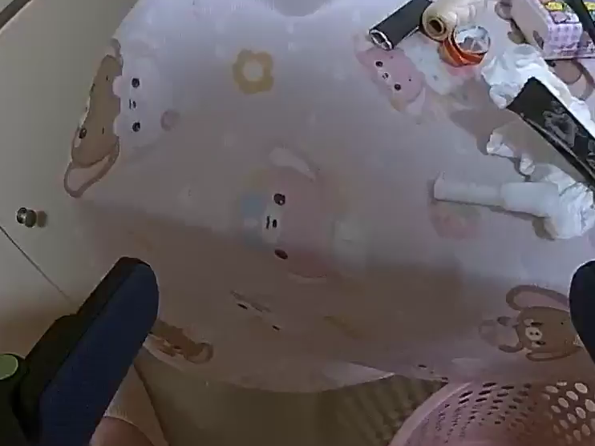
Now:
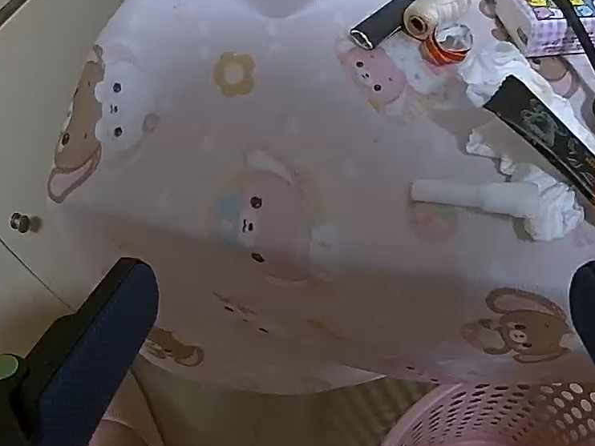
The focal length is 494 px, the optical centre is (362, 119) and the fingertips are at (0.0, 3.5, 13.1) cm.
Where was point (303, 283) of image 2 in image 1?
[324, 279]
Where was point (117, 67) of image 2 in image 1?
[136, 63]
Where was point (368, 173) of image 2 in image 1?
[390, 171]
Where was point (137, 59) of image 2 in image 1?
[156, 55]
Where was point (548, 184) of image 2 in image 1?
[567, 184]
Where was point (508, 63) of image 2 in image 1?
[529, 65]
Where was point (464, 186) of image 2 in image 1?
[485, 185]
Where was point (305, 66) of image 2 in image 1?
[324, 65]
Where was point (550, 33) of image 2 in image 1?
[566, 36]
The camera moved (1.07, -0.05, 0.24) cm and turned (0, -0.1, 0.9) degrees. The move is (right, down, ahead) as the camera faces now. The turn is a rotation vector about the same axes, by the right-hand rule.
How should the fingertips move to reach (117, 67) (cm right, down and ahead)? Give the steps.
Match in image 1: (136, 63)
Lens distortion: too large to triangulate
Estimated depth ≈ 24.7 cm
Right of the camera ≈ -13.5 cm
Down from the camera ≈ -2.9 cm
From the fingertips = (right, down, depth) − fingertips = (-13.5, -2.9, 24.7) − (0.0, 3.5, 13.1) = (-13.5, -6.4, 11.6) cm
Would closing now pinch that exact spot? no
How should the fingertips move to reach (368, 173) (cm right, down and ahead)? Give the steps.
Match in image 1: (390, 171)
Lens distortion: small
Corrected for the turn = (390, 171) rotated by (0, 0.1, -0.9) degrees = (392, 171)
Shift in x = 392 − 368 = 24 px
Pixels from centre = 392 − 362 = 30 px
Depth = (focal length × move right − pixels from centre × move ahead) / shift = (494 × 1.07 − 30 × 0.24) / 24 = (528.58 − 7.2) / 24 = 521.38 / 24 = 21.7 cm
Right of the camera = (x − centre x) × depth / focal length = (368 − 362) × 21.7 / 494 = 0.3 cm
Down from the camera = (y − centre y) × depth / focal length = (173 − 119) × 21.7 / 494 = 2.4 cm
From the fingertips = (right, down, depth) − fingertips = (0.3, 2.4, 21.7) − (0.0, 3.5, 13.1) = (0.3, -1.1, 8.6) cm
Would closing now pinch that exact spot? no
